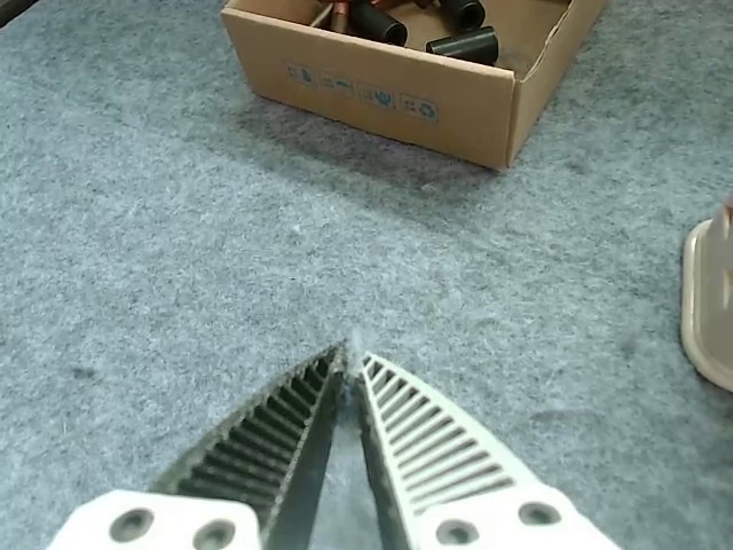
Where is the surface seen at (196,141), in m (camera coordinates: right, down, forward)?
(-0.091, -0.072, 0.280)

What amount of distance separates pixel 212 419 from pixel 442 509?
0.453 feet

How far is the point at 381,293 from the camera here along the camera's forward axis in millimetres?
214

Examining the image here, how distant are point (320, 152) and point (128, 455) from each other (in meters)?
0.16

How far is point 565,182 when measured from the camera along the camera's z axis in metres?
0.23

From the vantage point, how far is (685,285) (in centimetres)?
19.3

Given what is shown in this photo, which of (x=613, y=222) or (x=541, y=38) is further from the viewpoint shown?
(x=541, y=38)

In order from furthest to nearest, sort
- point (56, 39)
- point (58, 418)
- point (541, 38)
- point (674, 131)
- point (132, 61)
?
point (56, 39), point (132, 61), point (541, 38), point (674, 131), point (58, 418)

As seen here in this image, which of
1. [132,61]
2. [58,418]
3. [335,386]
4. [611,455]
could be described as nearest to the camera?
[335,386]

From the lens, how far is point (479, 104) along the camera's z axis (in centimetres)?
21.0

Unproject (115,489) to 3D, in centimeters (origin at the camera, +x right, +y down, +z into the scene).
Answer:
(-9.0, 7.7, 18.6)

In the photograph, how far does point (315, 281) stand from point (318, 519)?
93mm

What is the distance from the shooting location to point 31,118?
12.28 inches

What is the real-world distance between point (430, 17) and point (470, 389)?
0.23 metres

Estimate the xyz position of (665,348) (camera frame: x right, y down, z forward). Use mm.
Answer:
(107, 26, 185)

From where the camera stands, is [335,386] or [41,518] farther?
[41,518]

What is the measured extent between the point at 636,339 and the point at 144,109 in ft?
0.92

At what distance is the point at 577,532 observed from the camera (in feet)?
0.24

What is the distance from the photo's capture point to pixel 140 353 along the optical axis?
0.705ft

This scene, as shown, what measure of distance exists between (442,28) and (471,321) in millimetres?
187

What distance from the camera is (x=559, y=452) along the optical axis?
0.564 feet

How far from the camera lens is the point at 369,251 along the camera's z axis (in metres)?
0.23

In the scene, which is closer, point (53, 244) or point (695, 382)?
point (695, 382)
